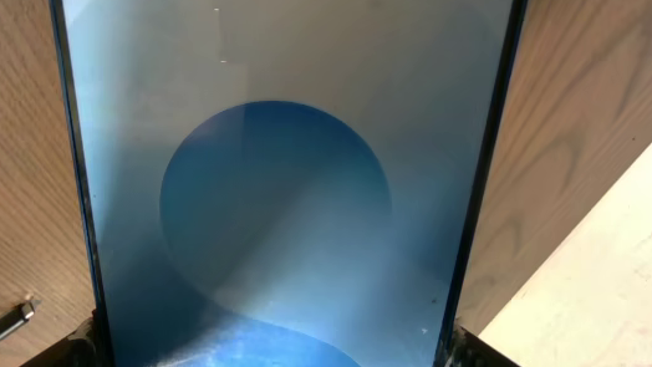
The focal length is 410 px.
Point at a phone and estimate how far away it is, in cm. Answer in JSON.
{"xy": [285, 105], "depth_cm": 7.1}
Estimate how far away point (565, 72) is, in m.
0.23
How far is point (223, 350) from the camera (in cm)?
8.9
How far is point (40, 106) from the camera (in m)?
0.16
